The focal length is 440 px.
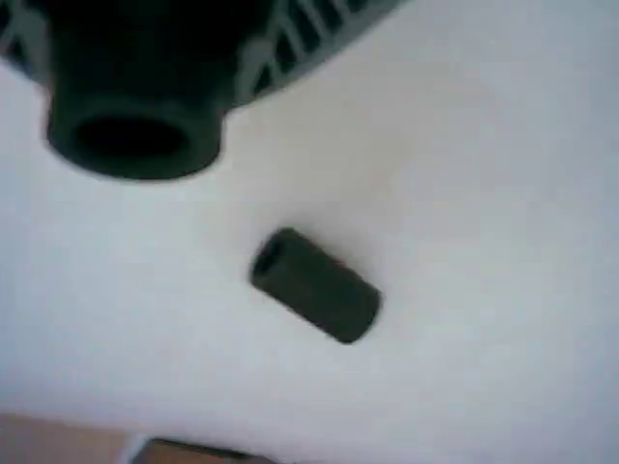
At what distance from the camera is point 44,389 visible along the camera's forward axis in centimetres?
23.0

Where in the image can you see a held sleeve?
[132,116]

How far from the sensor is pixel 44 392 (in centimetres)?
22.8

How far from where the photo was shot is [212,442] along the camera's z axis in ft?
0.69

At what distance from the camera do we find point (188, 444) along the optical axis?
21.4 cm

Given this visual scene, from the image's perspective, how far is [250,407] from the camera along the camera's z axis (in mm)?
219

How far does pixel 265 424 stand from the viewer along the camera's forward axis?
0.701 feet
